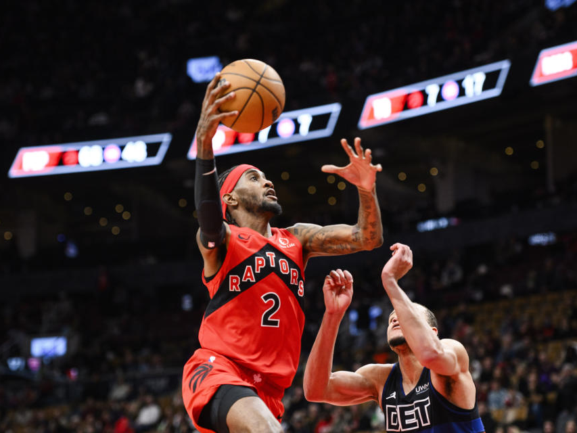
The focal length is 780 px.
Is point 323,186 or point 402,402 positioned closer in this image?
point 402,402

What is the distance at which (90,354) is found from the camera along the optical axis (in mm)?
25775

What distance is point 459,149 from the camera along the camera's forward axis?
27.6 m

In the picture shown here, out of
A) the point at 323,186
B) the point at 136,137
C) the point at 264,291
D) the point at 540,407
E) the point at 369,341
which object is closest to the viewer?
the point at 264,291

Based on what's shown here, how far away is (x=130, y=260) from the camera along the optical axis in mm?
30918

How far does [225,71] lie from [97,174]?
73.6 feet

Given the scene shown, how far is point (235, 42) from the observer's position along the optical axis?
31.4m

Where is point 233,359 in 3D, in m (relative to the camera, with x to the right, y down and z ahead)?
(-0.34, 0.88, 4.82)

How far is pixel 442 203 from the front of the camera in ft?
91.1

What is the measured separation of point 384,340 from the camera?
20857 mm

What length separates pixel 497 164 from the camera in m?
28.9

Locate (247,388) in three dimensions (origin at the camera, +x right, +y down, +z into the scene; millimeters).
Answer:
(-242, 1008, 4576)

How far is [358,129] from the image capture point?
76.2 feet

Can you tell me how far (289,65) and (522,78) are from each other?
10647mm

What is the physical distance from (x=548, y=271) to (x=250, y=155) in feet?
32.4

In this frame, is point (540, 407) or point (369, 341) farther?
point (369, 341)

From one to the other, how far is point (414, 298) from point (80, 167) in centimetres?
1208

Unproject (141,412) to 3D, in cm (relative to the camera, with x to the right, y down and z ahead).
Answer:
(-355, 474, 1890)

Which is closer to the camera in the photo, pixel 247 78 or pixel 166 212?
pixel 247 78

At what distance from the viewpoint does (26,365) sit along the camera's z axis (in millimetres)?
26421

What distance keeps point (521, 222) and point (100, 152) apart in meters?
13.8

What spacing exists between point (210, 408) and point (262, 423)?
1.55ft

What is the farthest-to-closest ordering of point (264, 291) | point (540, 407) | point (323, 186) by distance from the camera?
point (323, 186), point (540, 407), point (264, 291)
